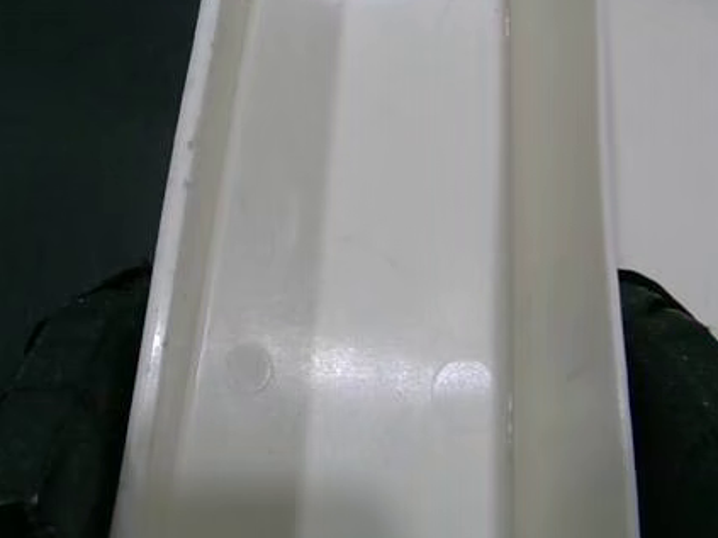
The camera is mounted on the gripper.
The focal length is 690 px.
(1) Which is closer to where the photo was taken from, the surface at column 335, row 360 or the surface at column 452, row 90? Reply in plain English.
Solution: The surface at column 335, row 360 is closest.
(2) Compute the norm of the vector from the surface at column 452, row 90 to the surface at column 270, row 353. Reply in plain English.
Solution: It comes to 2.5 inches.
(3) Can you tell how far the surface at column 224, row 246 is from the camera? Reply in plain English.
Solution: About 4.1 inches.
